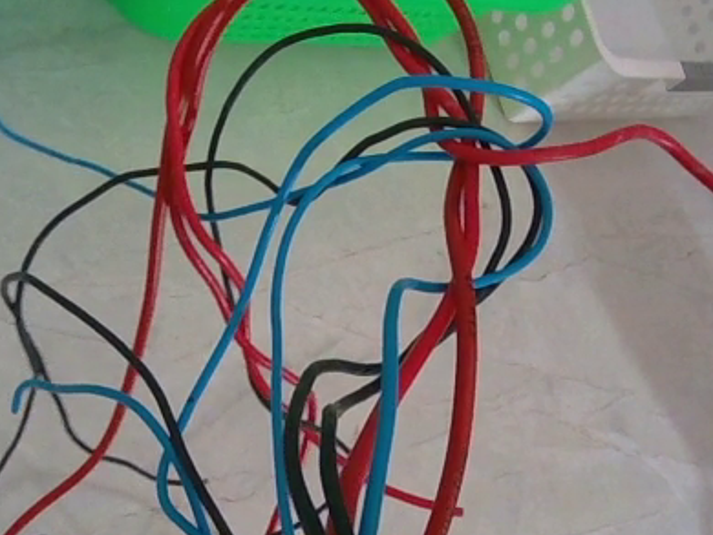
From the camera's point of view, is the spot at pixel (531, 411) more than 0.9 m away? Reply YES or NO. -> NO
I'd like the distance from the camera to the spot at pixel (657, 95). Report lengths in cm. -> 44.7 cm
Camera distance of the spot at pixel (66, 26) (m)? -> 0.324 m
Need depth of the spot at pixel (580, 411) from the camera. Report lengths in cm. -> 40.2 cm
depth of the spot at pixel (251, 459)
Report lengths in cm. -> 30.3 cm
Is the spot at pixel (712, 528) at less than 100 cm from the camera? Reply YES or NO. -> YES
